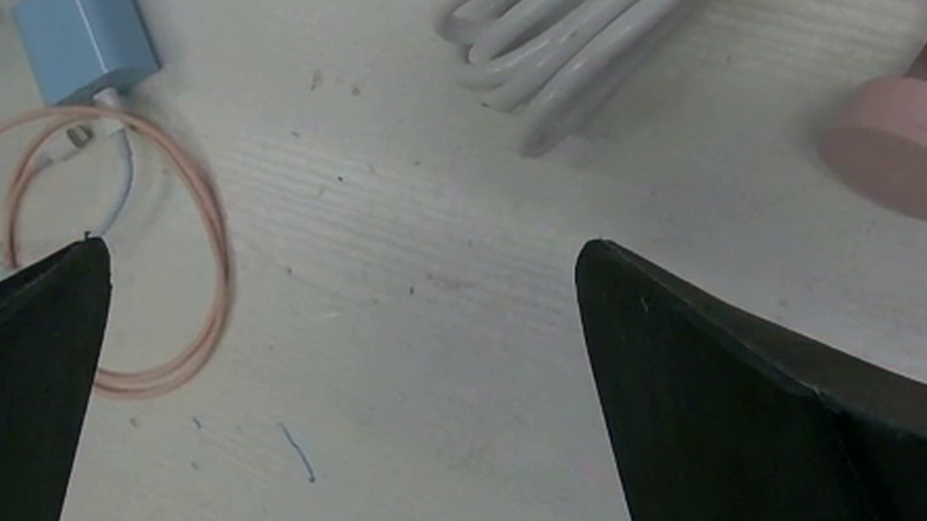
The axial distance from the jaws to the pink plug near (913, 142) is 3.4 cm.
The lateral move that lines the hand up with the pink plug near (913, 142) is 12.4 cm to the right.
